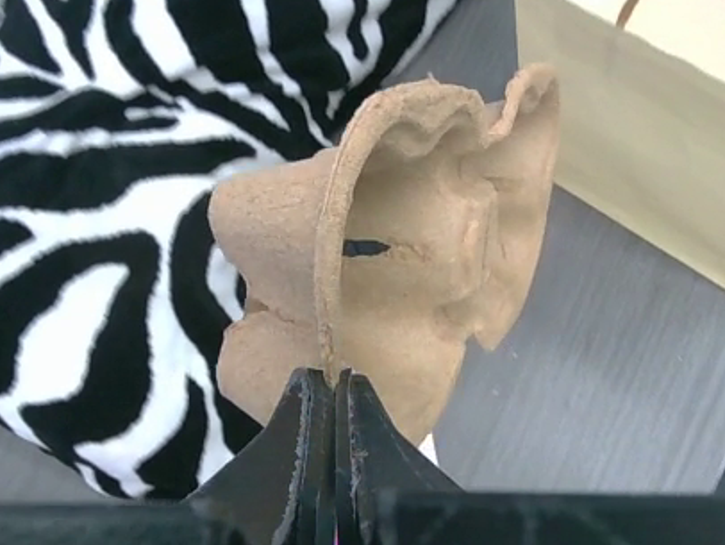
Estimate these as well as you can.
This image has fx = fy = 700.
Depth-wise, the point at (x=411, y=386) or the point at (x=193, y=301): which comes first?
A) the point at (x=411, y=386)
B) the point at (x=193, y=301)
A
How much farther from the camera is the point at (x=16, y=388) than the point at (x=300, y=465)?
A) 7.7 inches
B) 17.6 inches
C) 11.6 inches
D) 5.1 inches
B
Work out how far the point at (x=193, y=301) is from the point at (x=411, y=386).
A) 14.4 inches
B) 10.2 inches
C) 20.4 inches
D) 7.2 inches
A
Find the real distance, not the image one, between the point at (x=16, y=388) and the point at (x=475, y=411).
A) 25.4 inches
B) 14.4 inches
C) 8.1 inches
B
Estimate the true distance between the point at (x=300, y=465) and the point at (x=383, y=322).
A) 4.4 inches
B) 2.8 inches
A
Camera distance of the point at (x=475, y=411)?
A) 88.3 inches
B) 56.1 inches
C) 35.7 inches
D) 22.7 inches
D
